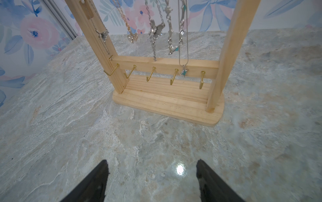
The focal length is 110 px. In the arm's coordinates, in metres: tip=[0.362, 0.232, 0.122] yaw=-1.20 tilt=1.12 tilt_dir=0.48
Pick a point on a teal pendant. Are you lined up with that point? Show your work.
Teal pendant: pixel (184, 72)
Going straight down, the gripper lands at: (169, 178)
Offset right in the image ~ 0.043 m
Offset up in the image ~ 0.127 m
Image right, in the arm's axes = (cos(yaw), sin(yaw)) = (cos(-1.20), sin(-1.20)) = (0.362, -0.932)
Image up, in the arm's axes = (-sin(yaw), cos(yaw)) = (0.932, 0.362)
Move = offset right * image right + offset up * image up = 0.043 * (0.362, -0.932) + 0.127 * (0.932, 0.362) = (0.134, 0.006) m
New position = tip + move = (0.362, 0.232) + (0.134, 0.006) = (0.496, 0.238) m
Length of the move = sqrt(0.134**2 + 0.006**2) = 0.134 m
Lined up (within 0.02 m)? 0.134 >= 0.02, so no
